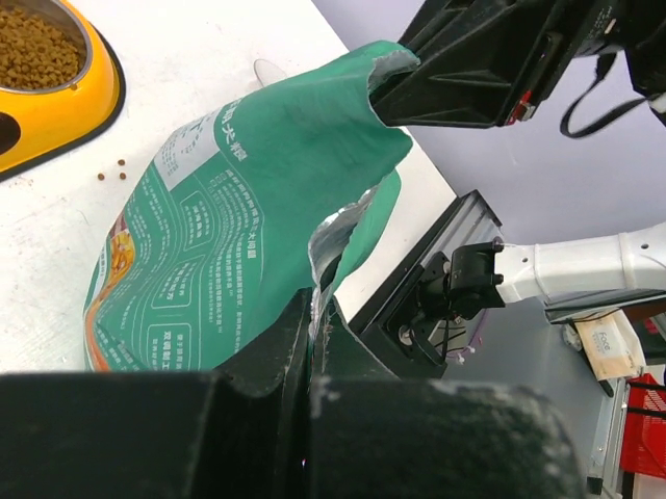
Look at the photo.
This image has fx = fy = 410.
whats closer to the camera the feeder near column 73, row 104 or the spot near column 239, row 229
spot near column 239, row 229
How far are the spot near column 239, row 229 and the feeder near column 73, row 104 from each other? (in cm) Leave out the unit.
36.1
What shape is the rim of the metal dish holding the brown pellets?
Round, partly cut off
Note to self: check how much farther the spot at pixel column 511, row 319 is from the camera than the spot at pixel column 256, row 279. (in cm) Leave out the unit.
60.7
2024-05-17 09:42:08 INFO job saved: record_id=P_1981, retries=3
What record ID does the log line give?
The log line gives the record ID as P_1981.
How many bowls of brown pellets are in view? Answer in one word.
One
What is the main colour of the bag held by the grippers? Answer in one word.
Green
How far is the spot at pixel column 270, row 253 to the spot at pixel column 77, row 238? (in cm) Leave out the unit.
34.5
